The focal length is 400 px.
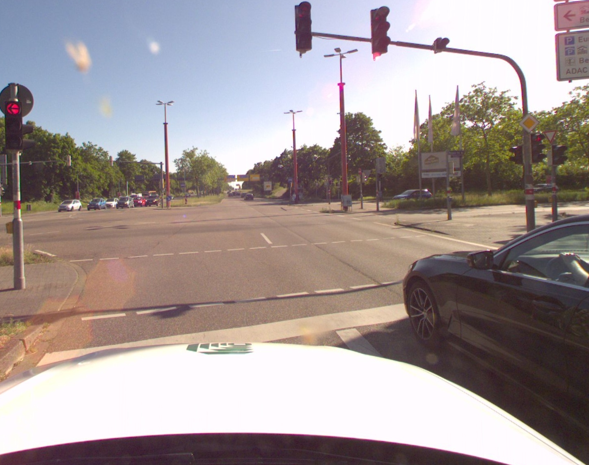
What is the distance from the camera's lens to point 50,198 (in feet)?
199

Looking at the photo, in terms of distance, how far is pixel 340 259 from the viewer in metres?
9.85

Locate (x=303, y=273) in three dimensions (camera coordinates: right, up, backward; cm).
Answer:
(9, -76, -792)

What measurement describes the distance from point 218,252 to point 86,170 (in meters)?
71.0

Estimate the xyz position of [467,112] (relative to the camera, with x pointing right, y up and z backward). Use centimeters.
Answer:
(1536, 1107, -3972)

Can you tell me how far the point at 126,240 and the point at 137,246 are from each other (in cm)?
180

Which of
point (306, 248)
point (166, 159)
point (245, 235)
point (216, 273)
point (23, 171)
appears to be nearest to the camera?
point (216, 273)

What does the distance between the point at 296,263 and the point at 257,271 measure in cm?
130

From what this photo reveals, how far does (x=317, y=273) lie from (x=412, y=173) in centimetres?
6924

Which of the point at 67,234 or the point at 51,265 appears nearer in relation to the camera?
the point at 51,265

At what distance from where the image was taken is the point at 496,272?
134 inches

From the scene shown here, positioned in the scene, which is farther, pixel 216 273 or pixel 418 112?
pixel 418 112

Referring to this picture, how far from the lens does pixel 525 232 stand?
330 cm

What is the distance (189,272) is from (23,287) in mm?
3018

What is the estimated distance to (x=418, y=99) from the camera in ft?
120

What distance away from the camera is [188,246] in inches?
459

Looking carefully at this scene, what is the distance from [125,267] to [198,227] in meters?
9.49

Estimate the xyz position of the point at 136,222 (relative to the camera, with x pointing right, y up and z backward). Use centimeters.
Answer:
(-914, 52, -2159)

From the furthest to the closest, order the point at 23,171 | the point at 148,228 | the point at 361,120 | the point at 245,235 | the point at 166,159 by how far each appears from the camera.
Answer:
the point at 361,120
the point at 23,171
the point at 166,159
the point at 148,228
the point at 245,235

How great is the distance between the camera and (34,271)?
7756 millimetres

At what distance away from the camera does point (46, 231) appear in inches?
654

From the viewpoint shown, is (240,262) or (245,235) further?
(245,235)

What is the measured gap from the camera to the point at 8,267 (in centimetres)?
805
